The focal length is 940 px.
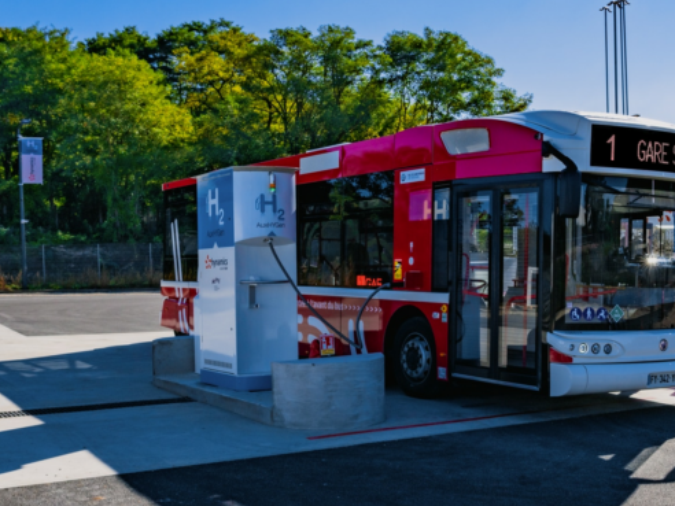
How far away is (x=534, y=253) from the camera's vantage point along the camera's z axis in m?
9.08

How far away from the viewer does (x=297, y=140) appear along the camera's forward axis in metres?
44.2

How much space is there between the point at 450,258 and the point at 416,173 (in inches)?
47.5

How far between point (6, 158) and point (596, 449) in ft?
192

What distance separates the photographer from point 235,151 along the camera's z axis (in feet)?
146

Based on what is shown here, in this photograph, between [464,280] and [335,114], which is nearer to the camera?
[464,280]

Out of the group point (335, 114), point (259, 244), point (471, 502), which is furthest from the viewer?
point (335, 114)

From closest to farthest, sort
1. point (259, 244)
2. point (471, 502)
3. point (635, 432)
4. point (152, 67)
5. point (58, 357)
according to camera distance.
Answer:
1. point (471, 502)
2. point (635, 432)
3. point (259, 244)
4. point (58, 357)
5. point (152, 67)

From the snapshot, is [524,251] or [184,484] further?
[524,251]

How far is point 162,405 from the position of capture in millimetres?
10621

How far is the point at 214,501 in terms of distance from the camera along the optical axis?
6.30 meters

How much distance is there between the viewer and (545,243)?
29.4 feet

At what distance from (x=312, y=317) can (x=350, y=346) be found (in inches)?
38.3

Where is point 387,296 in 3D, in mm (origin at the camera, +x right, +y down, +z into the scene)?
(583, 507, 10919)

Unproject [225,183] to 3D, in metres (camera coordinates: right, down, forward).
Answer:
(-1.19, -0.76, 10.44)

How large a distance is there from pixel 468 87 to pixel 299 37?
9.36 meters

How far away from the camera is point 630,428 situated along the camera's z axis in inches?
345

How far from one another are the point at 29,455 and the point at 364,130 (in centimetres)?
3874

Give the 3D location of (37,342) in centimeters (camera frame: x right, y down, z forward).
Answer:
(-553, 166, 1849)

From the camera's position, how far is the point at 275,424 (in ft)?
29.5

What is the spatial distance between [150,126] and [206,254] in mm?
43018

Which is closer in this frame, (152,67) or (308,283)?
(308,283)

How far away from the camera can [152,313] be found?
87.6 ft
